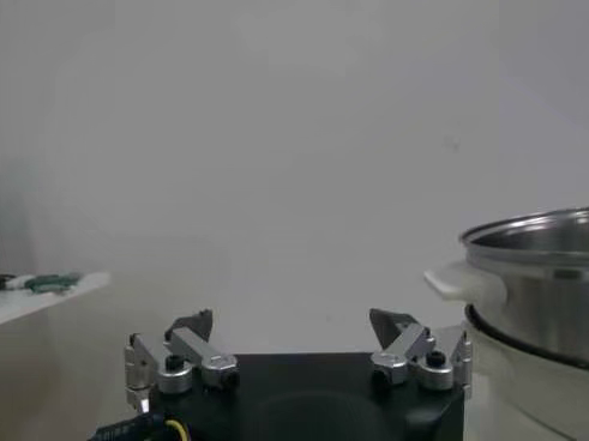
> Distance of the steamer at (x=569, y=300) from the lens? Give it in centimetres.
About 25.2 cm
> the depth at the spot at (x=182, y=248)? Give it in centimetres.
About 71.2 cm
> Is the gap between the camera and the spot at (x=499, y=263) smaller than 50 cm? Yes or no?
Yes
